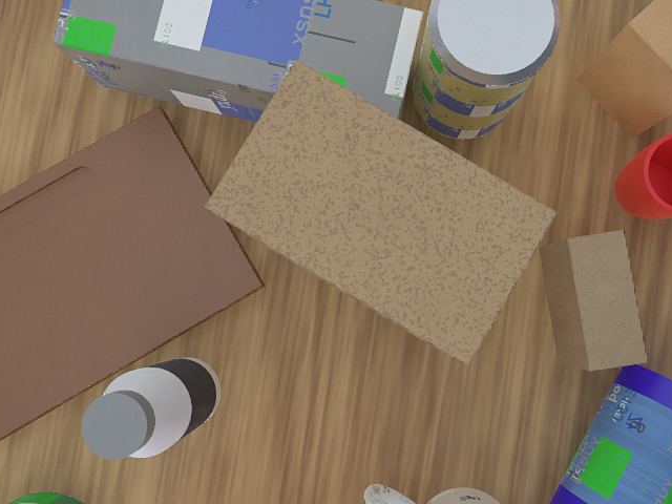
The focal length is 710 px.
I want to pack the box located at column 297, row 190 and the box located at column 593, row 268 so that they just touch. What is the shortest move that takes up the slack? 37 millimeters
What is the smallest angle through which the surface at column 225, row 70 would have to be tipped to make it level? 0 deg
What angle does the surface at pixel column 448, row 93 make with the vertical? 0 deg
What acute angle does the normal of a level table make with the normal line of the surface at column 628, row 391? 65 deg
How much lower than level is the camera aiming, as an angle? 85 deg
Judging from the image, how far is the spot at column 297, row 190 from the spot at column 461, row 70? 121 millimeters
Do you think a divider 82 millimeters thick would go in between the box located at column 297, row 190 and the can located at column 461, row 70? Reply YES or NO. NO
